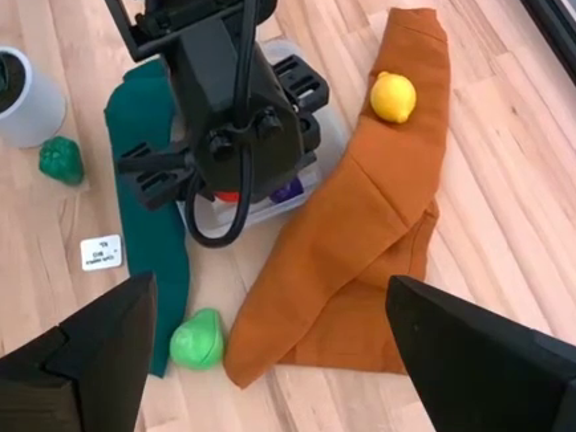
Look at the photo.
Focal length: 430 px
Left/right direction to push the light green fruit at (197, 346) to the yellow lemon: right.
compared to the orange cloth at (353, 240), the light green fruit at (197, 346) is more to the left in this shot.
The way the light green fruit at (197, 346) must go, vertically in the frame, to land at the orange cloth at (353, 240) is up.
The light green fruit at (197, 346) is the target; the vertical direction the yellow lemon needs to travel in the image is down.
